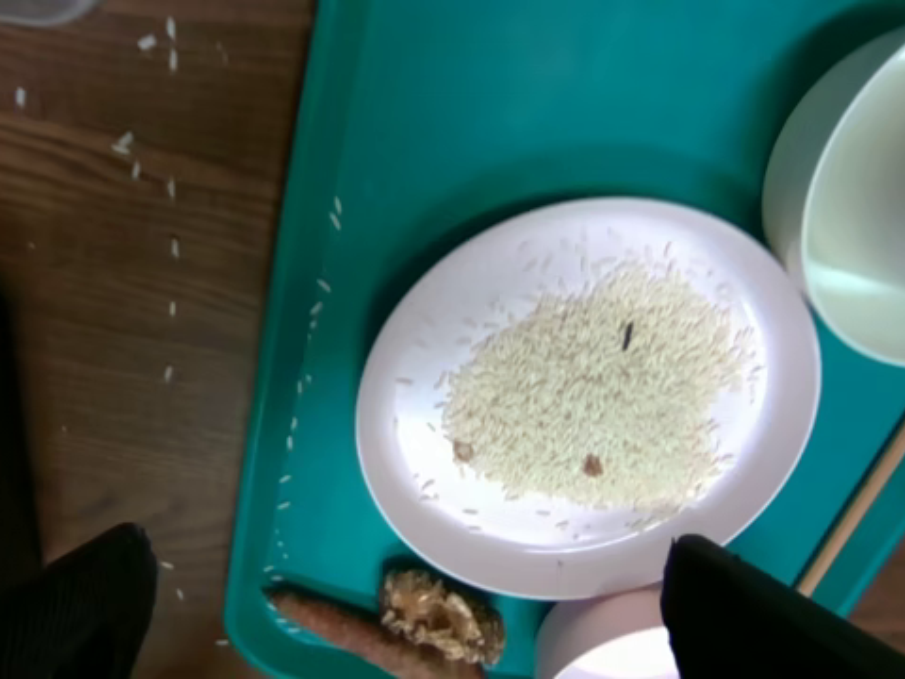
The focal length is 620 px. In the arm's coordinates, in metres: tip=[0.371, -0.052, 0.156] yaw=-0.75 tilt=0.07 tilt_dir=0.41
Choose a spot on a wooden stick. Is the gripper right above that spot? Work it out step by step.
Wooden stick: pixel (830, 549)
Going straight down, the gripper lands at: (398, 272)
Gap right in the image ≈ 0.213 m
Gap up in the image ≈ -0.141 m
Image right, in the arm's axes = (cos(yaw), sin(yaw)) = (cos(-0.75), sin(-0.75)) = (0.732, -0.682)
Image up, in the arm's axes = (-sin(yaw), cos(yaw)) = (0.682, 0.732)
Move = gap right · image right + gap up · image up = 0.213 · (0.732, -0.682) + (-0.141) · (0.682, 0.732) = (0.060, -0.248) m
Goal = tip + move = (0.371, -0.052) + (0.060, -0.248) = (0.431, -0.300) m
Distance to move = √(0.060² + (-0.248)²) = 0.255 m
Lined up (within 0.02 m)? 0.255 ≥ 0.02, so no
